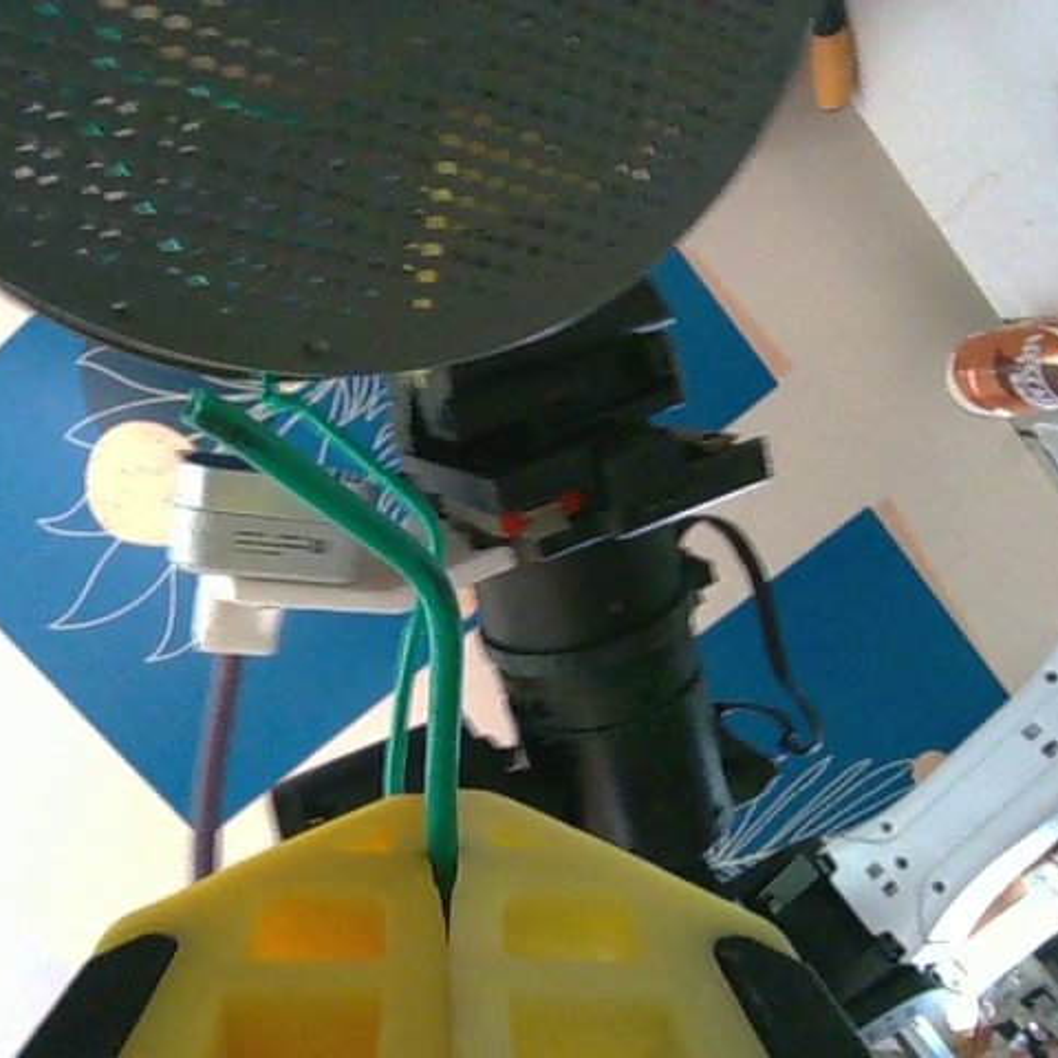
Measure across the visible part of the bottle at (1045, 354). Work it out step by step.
True span ~ 5.6 cm
Endpoints: (1041, 317), (1053, 409)
Apparent span = sqrt((1053 - 1041)**2 + (409 - 317)**2) = 93 px
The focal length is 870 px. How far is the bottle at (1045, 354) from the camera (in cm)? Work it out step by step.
Depth = focal length * true span / apparent span = 870 * 5.6 / 93 = 52.4 cm
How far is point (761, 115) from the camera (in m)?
0.159
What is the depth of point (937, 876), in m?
0.425
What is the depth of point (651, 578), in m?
0.216
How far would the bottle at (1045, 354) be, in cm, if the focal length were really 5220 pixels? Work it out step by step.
Depth = focal length * true span / apparent span = 5220 * 5.6 / 93 = 314.3 cm
